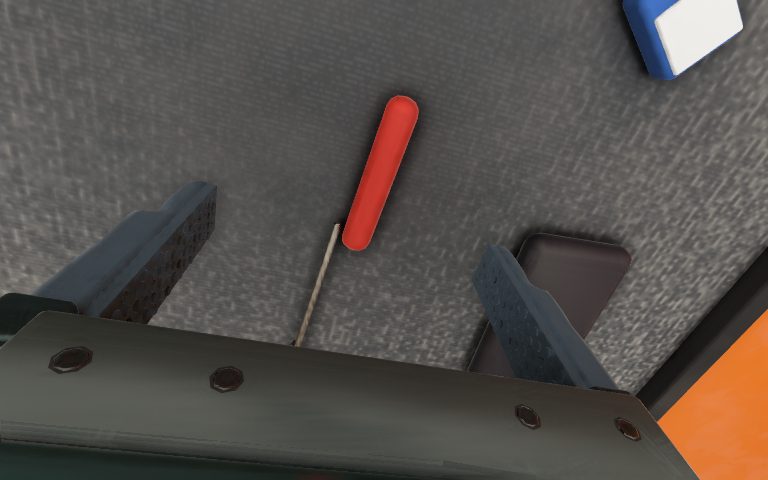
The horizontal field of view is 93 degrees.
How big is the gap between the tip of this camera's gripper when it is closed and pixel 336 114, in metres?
0.05

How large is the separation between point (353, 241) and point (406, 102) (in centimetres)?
6.7

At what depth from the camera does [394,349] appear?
23.1 cm

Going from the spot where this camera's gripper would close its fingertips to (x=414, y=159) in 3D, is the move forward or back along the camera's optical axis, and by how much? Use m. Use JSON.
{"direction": "forward", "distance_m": 0.019}

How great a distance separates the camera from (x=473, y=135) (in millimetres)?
168

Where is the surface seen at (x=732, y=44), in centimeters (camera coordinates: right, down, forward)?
(14.8, -8.3, 15.6)

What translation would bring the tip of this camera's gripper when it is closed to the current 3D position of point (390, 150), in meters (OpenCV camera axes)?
(0.014, -0.036, 0.003)

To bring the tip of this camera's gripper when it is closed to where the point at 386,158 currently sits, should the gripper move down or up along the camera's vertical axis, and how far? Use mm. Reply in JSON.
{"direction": "up", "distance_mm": 33}

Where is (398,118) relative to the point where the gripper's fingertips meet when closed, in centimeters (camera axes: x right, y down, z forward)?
(1.7, -4.8, -0.3)

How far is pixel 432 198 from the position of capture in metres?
0.18

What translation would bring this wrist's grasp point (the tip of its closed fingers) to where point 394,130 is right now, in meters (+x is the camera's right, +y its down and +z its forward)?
(0.016, -0.044, -0.001)

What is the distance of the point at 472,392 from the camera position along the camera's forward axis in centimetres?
6.6

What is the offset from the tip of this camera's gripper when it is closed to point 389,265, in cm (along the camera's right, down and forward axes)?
(1.4, 1.5, 4.7)

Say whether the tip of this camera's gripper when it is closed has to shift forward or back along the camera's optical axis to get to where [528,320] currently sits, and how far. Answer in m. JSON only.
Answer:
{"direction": "back", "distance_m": 0.033}

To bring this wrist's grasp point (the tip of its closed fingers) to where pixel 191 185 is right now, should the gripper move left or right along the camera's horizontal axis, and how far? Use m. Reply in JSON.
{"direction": "left", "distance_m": 0.057}

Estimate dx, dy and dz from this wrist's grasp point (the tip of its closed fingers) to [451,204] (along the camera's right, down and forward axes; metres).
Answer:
(0.045, -0.016, 0.032)

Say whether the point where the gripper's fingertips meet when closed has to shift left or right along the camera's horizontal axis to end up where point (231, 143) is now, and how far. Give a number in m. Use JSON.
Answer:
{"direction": "left", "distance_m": 0.056}

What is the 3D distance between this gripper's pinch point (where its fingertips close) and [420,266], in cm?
6.0
